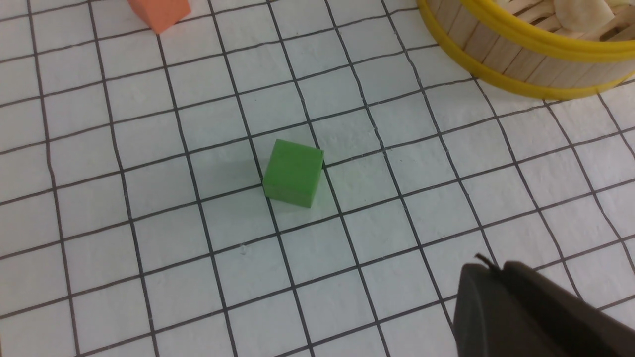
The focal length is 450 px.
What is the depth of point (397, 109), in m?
0.372
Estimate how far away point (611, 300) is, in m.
0.325
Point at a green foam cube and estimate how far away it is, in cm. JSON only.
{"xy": [294, 169], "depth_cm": 30.4}
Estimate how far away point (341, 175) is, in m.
0.346
